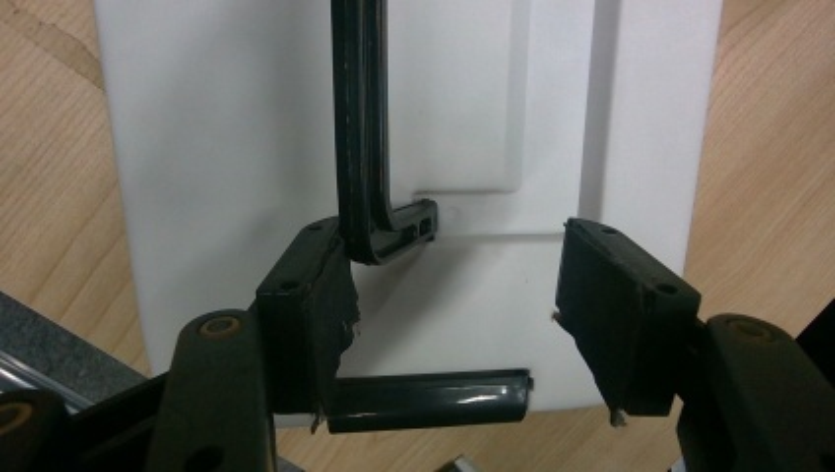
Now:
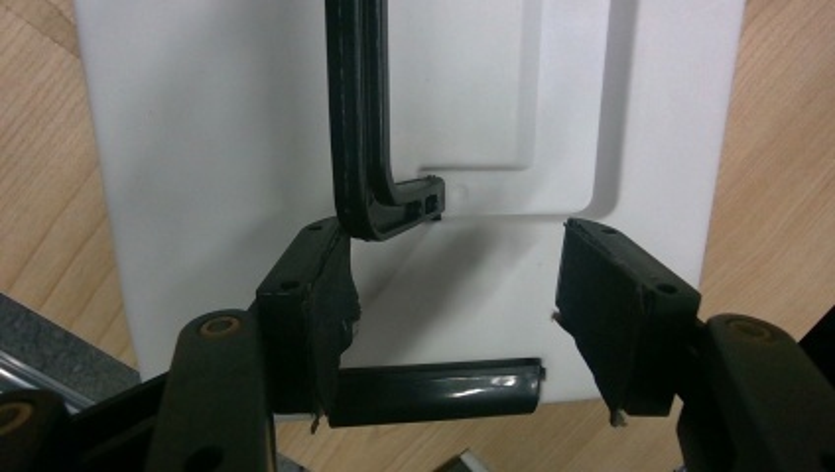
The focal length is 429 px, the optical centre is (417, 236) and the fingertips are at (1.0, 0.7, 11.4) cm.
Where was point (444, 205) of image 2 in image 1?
[437, 226]
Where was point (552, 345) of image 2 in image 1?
[540, 355]
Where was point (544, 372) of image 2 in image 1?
[532, 382]
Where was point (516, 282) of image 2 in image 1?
[506, 297]
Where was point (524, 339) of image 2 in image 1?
[514, 350]
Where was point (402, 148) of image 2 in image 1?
[398, 176]
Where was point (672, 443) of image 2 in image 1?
[666, 446]
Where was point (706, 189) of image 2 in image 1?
[685, 207]
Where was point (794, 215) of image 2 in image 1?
[774, 232]
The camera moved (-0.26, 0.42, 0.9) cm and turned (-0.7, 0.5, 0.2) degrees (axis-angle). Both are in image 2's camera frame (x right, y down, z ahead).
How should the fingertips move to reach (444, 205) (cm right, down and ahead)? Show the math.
Match in image 1: (437, 226)
Lens distortion: small
Corrected for the turn = (437, 226) rotated by (0.7, -0.5, -0.2) degrees = (433, 221)
Parallax in y = 221 - 205 = 16 px
Pixels from centre = 221 - 236 = -15 px
Depth = (focal length * move down - pixels from centre * move ahead) / parallax = (429 * 0.42 - (-15) * 0.9) / 16 = (180.18 - (-13.5)) / 16 = 193.68 / 16 = 12.1 cm
Right of the camera = (x - centre x) * depth / focal length = (444 - 417) * 12.1 / 429 = 0.8 cm
Down from the camera = (y - centre y) * depth / focal length = (205 - 236) * 12.1 / 429 = -0.9 cm
Offset = (right, down, depth) - fingertips = (0.8, -0.9, 12.1) - (1.0, 0.7, 11.4) = (-0.2, -1.6, 0.7) cm
Between the fingers? maybe
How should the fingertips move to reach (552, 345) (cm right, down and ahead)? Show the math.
Match in image 1: (540, 355)
Lens distortion: small
Corrected for the turn = (540, 355) rotated by (0.7, -0.5, -0.2) degrees = (536, 349)
Parallax in x = 536 - 552 = -16 px
Pixels from centre = 536 - 417 = 119 px
Depth = (focal length * move right - pixels from centre * move ahead) / parallax = (429 * (-0.26) - 119 * 0.9) / (-16) = (-111.54 - 107.1) / (-16) = -218.64 / (-16) = 13.7 cm
Right of the camera = (x - centre x) * depth / focal length = (552 - 417) * 13.7 / 429 = 4.3 cm
Down from the camera = (y - centre y) * depth / focal length = (345 - 236) * 13.7 / 429 = 3.5 cm
Offset = (right, down, depth) - fingertips = (4.3, 3.5, 13.7) - (1.0, 0.7, 11.4) = (3.3, 2.8, 2.3) cm
Between the fingers? no
